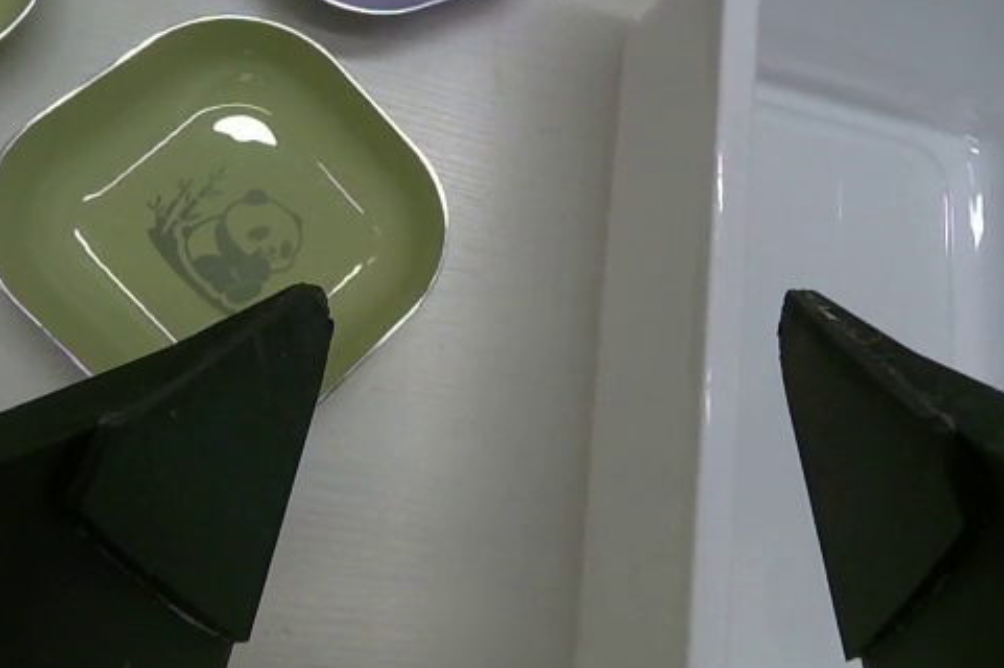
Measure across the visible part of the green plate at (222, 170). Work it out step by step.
Actual size ≈ 14.3 cm
Opposite edges: (75, 358), (357, 87)
Apparent size = sqrt((357 - 75)^2 + (358 - 87)^2) = 391 px
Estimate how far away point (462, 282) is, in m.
0.370
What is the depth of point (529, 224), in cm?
38.8
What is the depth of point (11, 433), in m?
0.081
